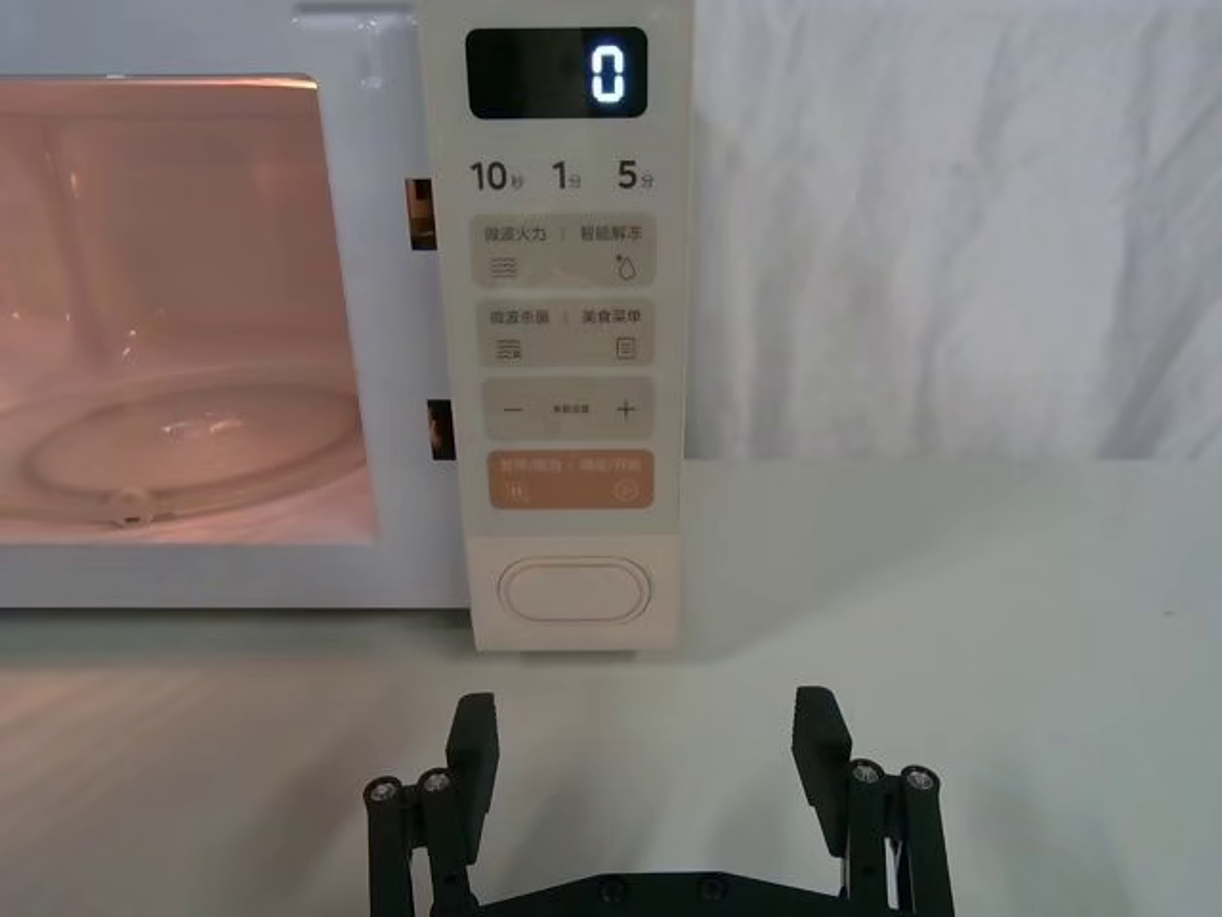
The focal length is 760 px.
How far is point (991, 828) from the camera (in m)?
0.238
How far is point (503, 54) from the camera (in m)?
0.215
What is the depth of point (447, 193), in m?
0.231
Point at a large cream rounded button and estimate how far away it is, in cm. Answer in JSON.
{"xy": [569, 591], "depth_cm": 28.6}
